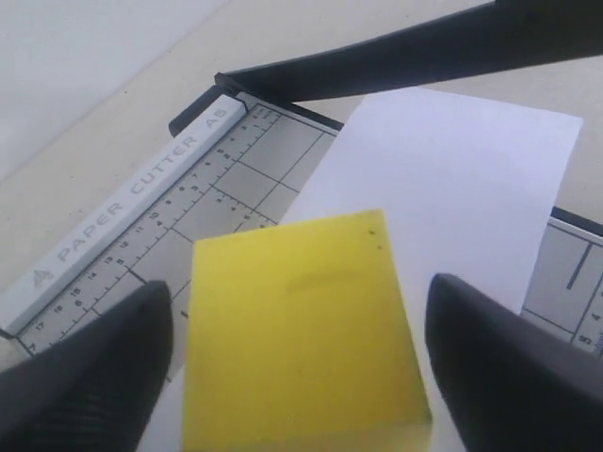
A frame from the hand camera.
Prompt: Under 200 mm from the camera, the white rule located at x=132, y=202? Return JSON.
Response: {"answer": false}

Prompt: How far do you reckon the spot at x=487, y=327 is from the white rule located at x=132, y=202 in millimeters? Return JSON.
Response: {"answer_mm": 202}

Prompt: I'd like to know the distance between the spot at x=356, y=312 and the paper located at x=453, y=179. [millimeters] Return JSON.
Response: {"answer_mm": 120}

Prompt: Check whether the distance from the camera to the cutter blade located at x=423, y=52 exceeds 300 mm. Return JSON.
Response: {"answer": false}

